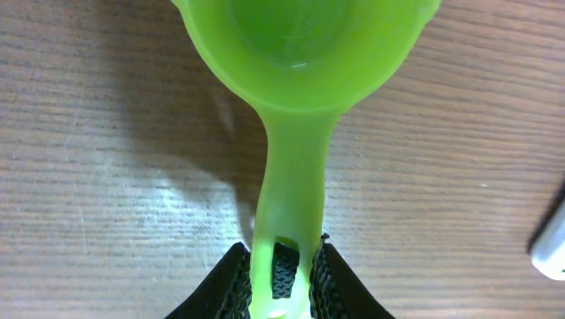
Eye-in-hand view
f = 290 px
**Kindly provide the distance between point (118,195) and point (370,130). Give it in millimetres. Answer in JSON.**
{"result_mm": 101}

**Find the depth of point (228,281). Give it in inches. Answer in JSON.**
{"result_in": 2.7}

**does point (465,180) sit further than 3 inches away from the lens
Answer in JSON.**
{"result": true}

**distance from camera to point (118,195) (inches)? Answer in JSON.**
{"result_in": 4.3}

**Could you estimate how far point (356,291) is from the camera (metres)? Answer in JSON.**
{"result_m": 0.063}

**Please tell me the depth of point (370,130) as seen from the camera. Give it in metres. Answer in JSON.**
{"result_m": 0.116}

